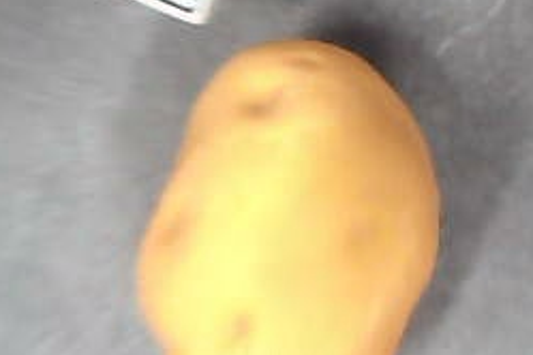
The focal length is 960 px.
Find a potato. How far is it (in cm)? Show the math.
Pixel: (290, 247)
Opposite edges: (159, 202), (415, 300)
Apparent size = sqrt((415 - 159)**2 + (300 - 202)**2) = 274 px
Physical size ~ 6.1 cm
Depth = focal length * physical size / apparent size = 960 * 6.1 / 274 = 21.4 cm
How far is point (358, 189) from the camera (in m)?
0.201
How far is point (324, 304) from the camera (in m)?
0.201
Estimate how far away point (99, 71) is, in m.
0.265
